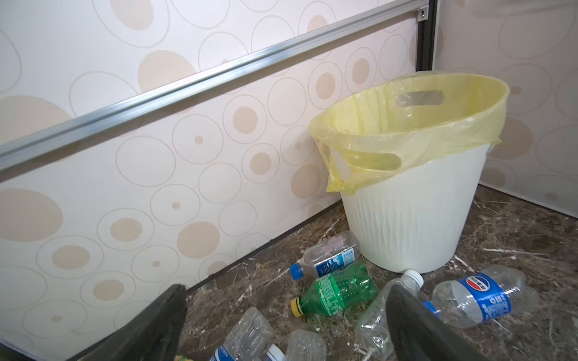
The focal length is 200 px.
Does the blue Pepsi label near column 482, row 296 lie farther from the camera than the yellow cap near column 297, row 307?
no
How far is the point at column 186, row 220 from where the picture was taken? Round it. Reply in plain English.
Roughly 0.51 m.
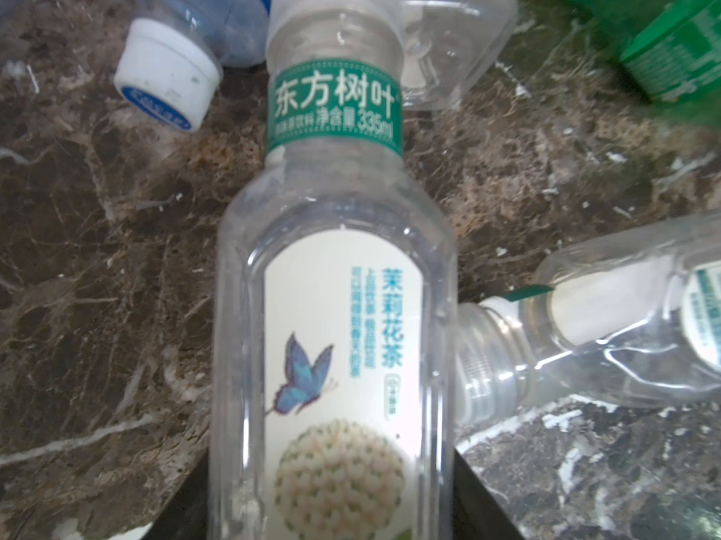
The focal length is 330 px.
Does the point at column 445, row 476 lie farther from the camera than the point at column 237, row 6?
no
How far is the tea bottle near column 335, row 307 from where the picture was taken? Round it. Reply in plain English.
Roughly 0.07 m.
